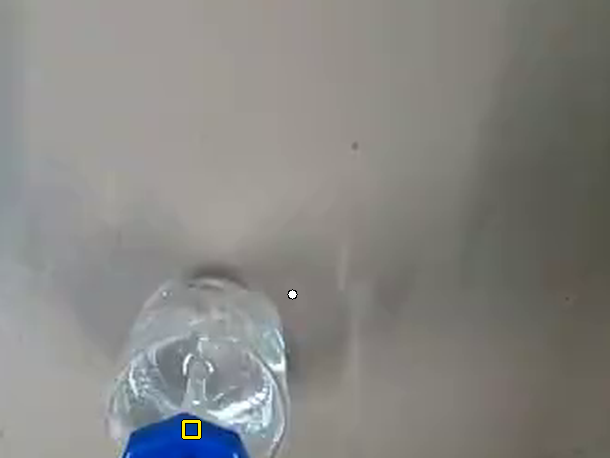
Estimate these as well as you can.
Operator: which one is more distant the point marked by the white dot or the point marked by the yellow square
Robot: That's the point marked by the white dot.
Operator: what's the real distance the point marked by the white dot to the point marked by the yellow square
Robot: roughly 10.2 cm
